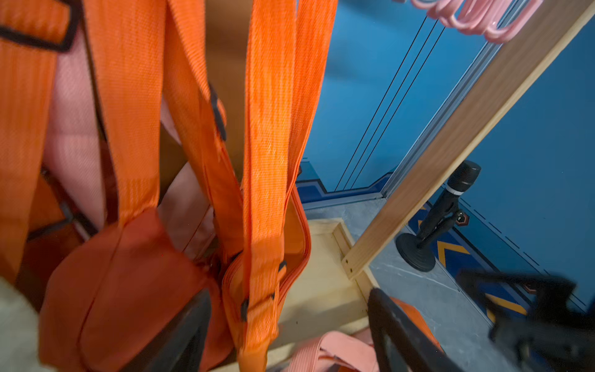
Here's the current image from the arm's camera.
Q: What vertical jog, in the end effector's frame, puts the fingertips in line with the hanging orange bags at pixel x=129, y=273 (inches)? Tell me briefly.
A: Move the gripper 1.1 in down.
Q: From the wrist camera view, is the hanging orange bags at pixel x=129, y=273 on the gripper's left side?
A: Yes
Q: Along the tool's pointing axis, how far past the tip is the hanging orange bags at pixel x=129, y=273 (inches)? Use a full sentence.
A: The approach-axis offset between the TCP and the hanging orange bags at pixel x=129, y=273 is 1.5 in.
